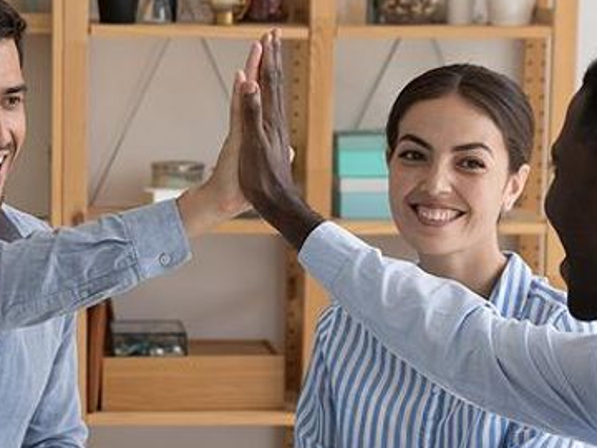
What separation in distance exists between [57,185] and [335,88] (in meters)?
0.72

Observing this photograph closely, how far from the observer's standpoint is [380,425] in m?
2.31

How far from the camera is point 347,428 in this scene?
7.66ft

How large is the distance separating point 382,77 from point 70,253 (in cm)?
219

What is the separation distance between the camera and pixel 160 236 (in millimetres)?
1999

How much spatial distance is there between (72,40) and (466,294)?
1805 mm

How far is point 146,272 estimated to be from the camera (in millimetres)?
2002

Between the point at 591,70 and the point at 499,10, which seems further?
the point at 499,10

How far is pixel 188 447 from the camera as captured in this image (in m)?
4.18

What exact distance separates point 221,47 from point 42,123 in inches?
16.3

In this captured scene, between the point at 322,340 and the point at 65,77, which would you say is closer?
the point at 322,340

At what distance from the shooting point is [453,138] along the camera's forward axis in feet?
7.87

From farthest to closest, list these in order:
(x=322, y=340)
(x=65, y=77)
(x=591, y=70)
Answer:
(x=65, y=77), (x=322, y=340), (x=591, y=70)

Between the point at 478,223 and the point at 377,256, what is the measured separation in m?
0.34

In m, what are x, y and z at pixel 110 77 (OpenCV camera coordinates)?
(-0.40, -0.31, 4.08)

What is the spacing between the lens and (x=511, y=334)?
197 cm

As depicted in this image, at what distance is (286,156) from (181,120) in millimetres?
2039

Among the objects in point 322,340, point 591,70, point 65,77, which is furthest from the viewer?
point 65,77

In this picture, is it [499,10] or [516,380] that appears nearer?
[516,380]

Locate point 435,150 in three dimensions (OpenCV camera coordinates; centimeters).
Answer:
(17, -9, 240)

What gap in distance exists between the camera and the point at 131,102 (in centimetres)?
409

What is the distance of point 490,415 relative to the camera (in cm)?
227

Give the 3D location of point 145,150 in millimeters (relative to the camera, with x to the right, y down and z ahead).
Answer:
(-328, -158, 4097)
